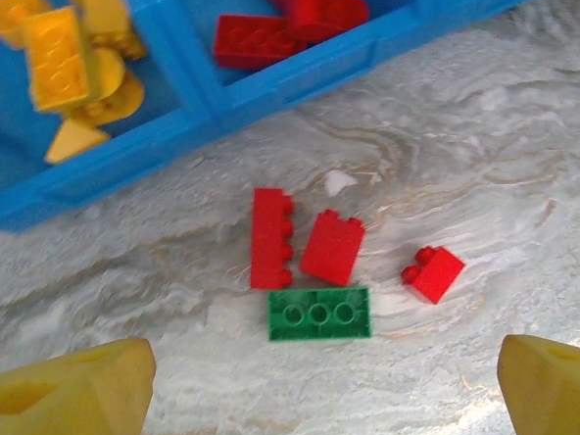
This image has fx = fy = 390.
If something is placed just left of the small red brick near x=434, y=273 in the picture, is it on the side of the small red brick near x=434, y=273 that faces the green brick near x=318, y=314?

Yes.

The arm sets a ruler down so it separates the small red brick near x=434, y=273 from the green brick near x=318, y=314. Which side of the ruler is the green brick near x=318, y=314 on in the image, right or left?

Left.

